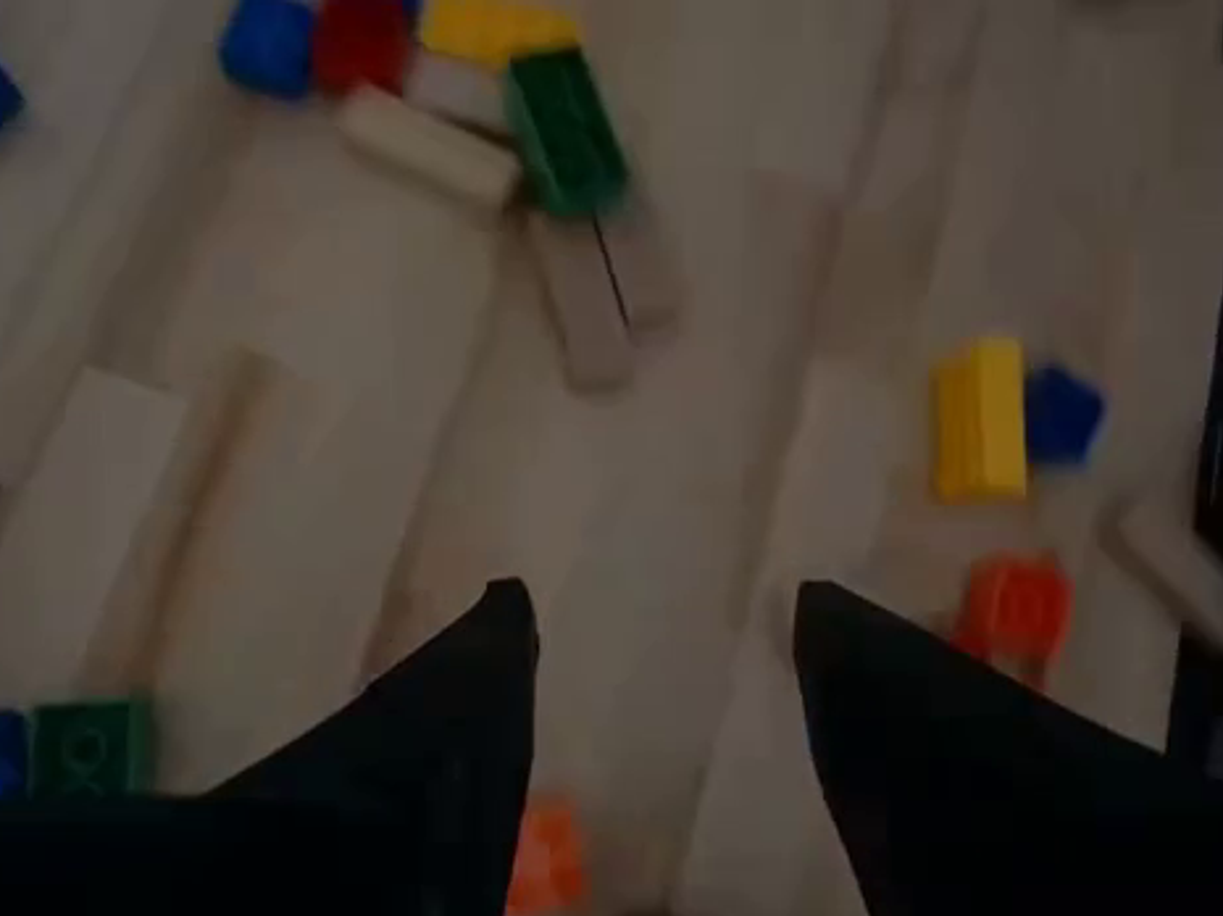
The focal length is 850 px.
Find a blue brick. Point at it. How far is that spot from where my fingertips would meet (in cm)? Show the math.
Where the fingertips would meet: pixel (676, 630), depth ≈ 11.0 cm
Blue brick: pixel (256, 38), depth ≈ 33.3 cm
Forward = object depth − fingertip depth = 33.3 − 11.0 = 22.3 cm
Right of the fingertips ≈ -14.4 cm
Down from the fingertips ≈ -19.4 cm
Total distance = √(forward² + right² + down²) = √(22.3² + (-14.4)² + (-19.4)²) = 32.9 cm
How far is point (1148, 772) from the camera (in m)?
0.062
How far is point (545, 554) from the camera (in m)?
0.335
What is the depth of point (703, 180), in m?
0.377
